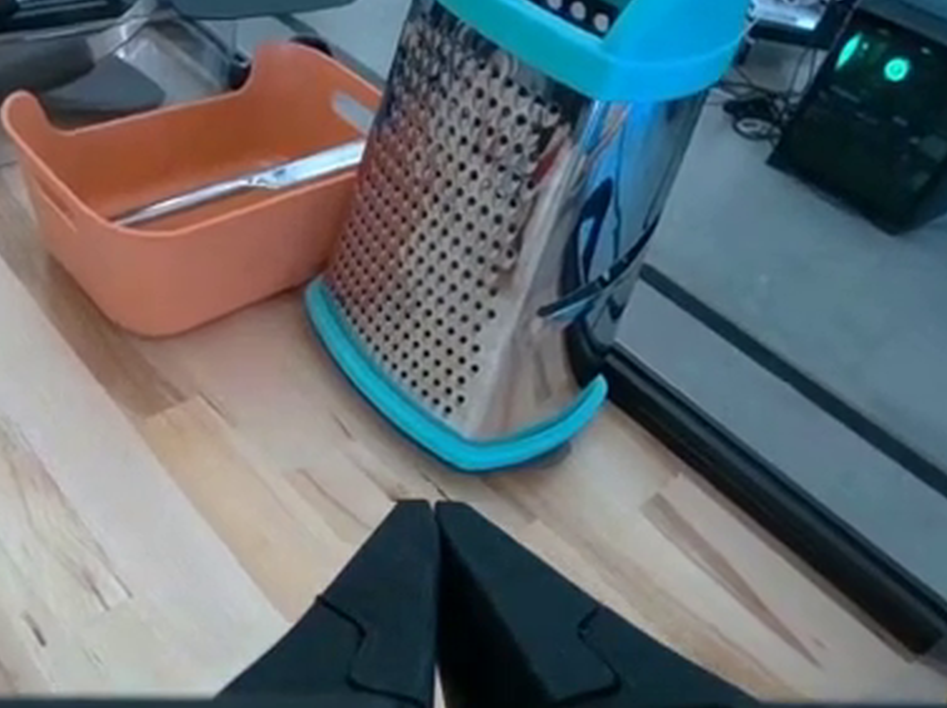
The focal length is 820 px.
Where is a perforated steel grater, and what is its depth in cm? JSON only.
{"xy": [566, 53], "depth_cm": 27.2}
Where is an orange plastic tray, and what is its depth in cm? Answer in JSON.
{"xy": [169, 274], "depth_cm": 38.6}
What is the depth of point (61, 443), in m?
0.38
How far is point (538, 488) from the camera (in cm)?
40.6
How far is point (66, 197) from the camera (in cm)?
37.5
